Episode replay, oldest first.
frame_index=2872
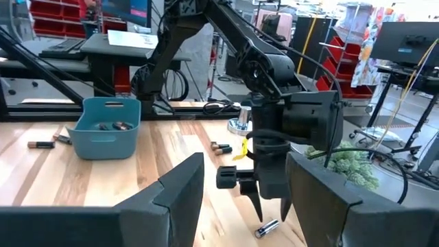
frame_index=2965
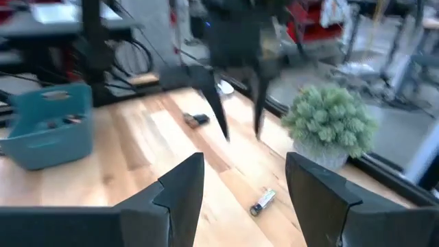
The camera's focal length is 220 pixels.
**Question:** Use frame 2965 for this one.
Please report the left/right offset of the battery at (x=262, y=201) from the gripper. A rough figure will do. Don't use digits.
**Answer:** Forty-nine millimetres to the right

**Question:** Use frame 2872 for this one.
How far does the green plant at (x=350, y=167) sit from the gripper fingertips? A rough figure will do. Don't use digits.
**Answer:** Three hundred fifty-seven millimetres

